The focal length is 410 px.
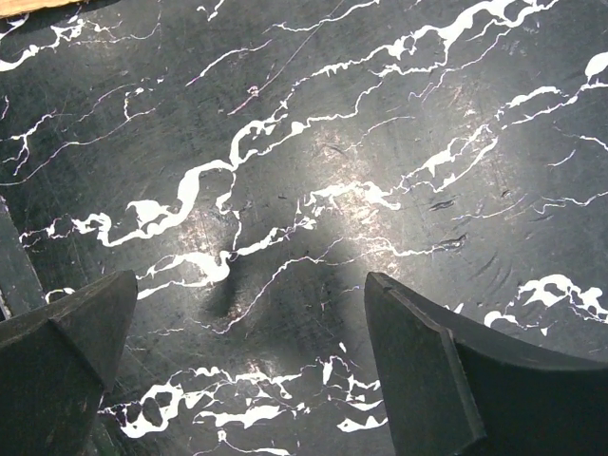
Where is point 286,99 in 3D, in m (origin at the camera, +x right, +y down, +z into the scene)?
(-0.010, -0.072, 0.231)

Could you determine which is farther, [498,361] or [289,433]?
[289,433]

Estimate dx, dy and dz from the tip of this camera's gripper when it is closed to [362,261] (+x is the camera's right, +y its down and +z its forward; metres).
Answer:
(0.053, 0.000, 0.084)

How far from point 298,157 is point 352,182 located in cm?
3.3

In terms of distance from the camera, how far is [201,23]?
230 millimetres

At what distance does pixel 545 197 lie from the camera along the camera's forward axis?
0.233 metres

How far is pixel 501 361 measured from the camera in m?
0.069

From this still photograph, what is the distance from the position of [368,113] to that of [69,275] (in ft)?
0.641

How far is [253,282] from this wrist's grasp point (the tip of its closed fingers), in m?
0.085

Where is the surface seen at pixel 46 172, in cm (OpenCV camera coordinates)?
(-15.2, -3.3, 23.0)

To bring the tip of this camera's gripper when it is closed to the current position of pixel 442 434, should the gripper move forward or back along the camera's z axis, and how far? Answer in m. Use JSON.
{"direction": "back", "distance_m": 0.060}

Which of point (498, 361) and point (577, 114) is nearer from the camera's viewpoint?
point (498, 361)

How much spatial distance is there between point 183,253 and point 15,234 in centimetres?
10.4

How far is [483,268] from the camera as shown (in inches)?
9.17

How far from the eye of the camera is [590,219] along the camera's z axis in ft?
0.766

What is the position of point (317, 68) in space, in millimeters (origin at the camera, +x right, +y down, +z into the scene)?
(7, -88, 231)

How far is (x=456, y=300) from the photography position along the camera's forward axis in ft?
0.765

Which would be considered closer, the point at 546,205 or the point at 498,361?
the point at 498,361

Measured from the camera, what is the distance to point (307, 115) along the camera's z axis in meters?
0.231

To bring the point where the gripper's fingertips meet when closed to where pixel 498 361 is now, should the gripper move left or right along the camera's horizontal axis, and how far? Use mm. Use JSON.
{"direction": "right", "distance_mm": 52}

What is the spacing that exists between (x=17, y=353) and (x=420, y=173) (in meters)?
0.205

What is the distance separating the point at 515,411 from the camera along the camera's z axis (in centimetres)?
6.3

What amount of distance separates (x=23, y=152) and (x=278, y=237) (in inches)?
6.29

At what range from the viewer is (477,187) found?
0.233m

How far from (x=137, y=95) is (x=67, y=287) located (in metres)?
0.120
